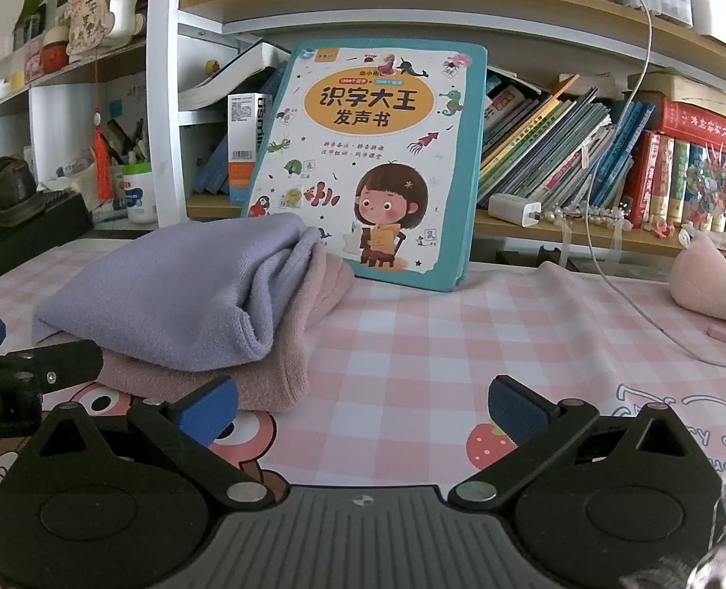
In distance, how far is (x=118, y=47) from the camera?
40.8 centimetres

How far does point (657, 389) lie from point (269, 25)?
611 millimetres

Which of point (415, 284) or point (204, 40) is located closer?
point (415, 284)

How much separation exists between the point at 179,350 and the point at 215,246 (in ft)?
0.389

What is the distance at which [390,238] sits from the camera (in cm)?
35.7

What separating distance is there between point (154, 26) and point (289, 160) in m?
0.265

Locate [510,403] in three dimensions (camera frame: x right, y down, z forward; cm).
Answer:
(4.4, 3.3, 10.8)

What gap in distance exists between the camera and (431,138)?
357mm

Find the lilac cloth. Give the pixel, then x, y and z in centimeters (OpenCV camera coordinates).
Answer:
(175, 287), at (-11.5, -0.4, 22.0)

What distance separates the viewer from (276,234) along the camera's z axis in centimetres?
29.3

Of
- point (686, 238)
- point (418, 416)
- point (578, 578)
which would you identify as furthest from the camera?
point (686, 238)

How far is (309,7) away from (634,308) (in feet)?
1.714

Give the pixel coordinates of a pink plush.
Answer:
[709,282]

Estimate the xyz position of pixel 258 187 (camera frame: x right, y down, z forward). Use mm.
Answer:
(-112, -115, 400)

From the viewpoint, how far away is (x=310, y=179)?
385mm

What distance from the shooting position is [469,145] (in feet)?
1.142

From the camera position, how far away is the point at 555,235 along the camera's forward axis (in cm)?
40.3

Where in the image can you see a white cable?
(634, 305)

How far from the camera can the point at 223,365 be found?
0.583 ft

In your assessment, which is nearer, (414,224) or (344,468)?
(344,468)
